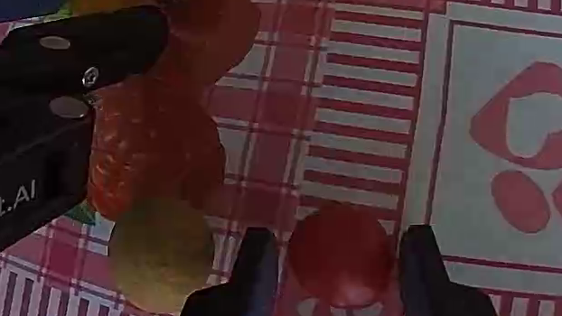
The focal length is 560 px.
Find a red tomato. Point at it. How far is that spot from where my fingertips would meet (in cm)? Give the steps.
Where the fingertips would meet: pixel (339, 259), depth ≈ 12.9 cm
Red tomato: pixel (341, 253), depth ≈ 11.2 cm
Ahead = object depth − fingertip depth = 11.2 − 12.9 = -1.7 cm
Right of the fingertips ≈ 0.0 cm
Down from the fingertips ≈ -0.6 cm
Distance = √(ahead² + right² + down²) = √((-1.7)² + 0.0² + (-0.6)²) = 1.8 cm
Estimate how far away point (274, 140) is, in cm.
14.0
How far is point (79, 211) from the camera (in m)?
0.141
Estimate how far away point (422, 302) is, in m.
0.093
